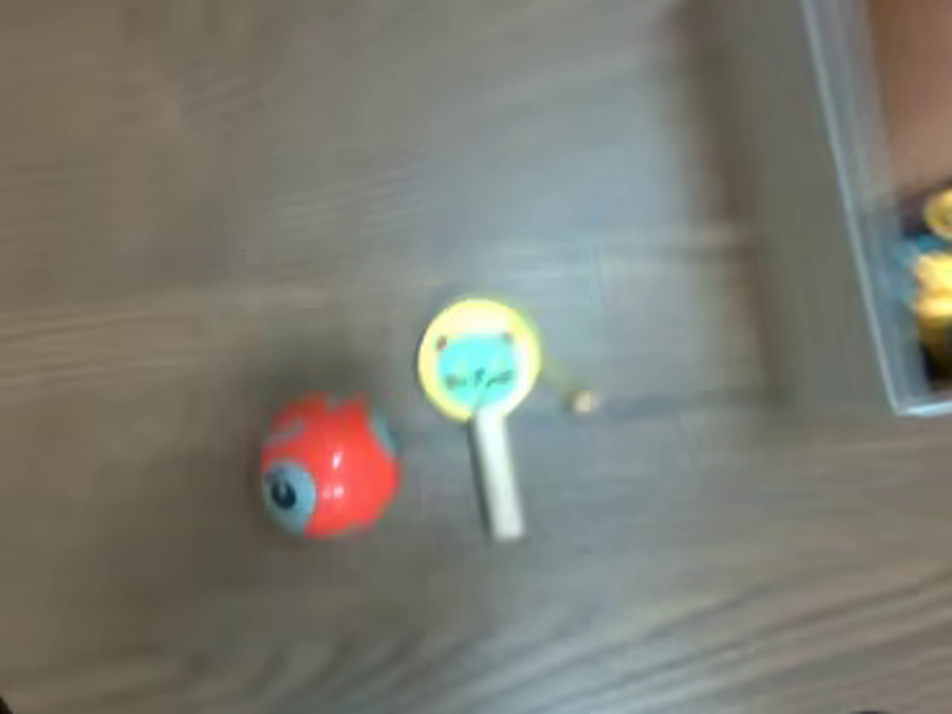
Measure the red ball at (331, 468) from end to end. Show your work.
Actual size ≈ 5.5 cm
Endpoints: (331, 396), (331, 535)
Size in pixels = 535 − 396 = 139 px
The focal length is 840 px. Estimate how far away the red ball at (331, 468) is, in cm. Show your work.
Depth = focal length × actual size ÷ size in pixels = 840 × 5.5 ÷ 139 = 33.2 cm
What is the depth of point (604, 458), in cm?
37.6
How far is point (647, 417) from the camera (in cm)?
37.5
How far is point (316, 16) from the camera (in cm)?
36.1
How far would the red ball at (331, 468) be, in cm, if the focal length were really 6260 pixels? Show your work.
Depth = focal length × actual size ÷ size in pixels = 6260 × 5.5 ÷ 139 = 247.7 cm
